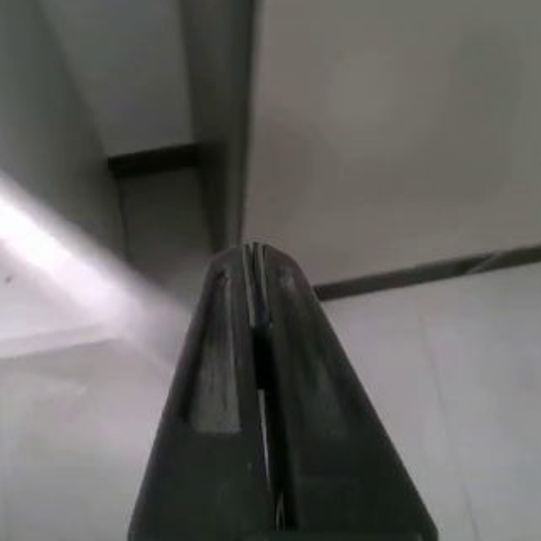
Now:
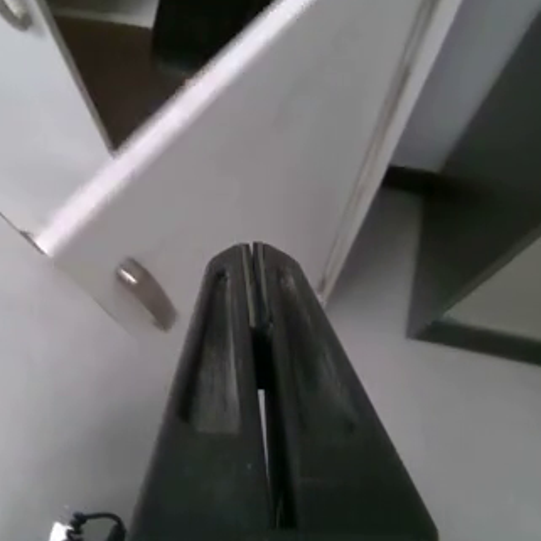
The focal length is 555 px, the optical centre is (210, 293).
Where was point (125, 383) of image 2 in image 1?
out of view
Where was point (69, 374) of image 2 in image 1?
out of view
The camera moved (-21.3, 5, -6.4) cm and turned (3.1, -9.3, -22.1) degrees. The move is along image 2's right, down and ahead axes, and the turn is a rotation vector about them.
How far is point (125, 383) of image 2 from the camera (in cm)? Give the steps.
Same point in image 1: out of view, so can't triangulate
Depth ≈ 107.1 cm
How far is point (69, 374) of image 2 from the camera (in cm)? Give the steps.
Same point in image 1: out of view, so can't triangulate
Depth ≈ 108.9 cm
